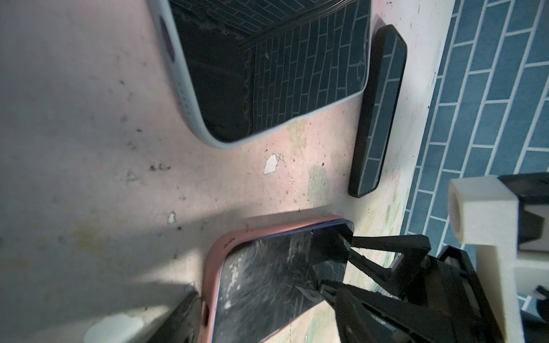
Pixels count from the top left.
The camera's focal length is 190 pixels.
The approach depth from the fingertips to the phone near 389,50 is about 5.8 inches.
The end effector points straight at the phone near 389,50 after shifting 4.5 inches right and 4.5 inches up.
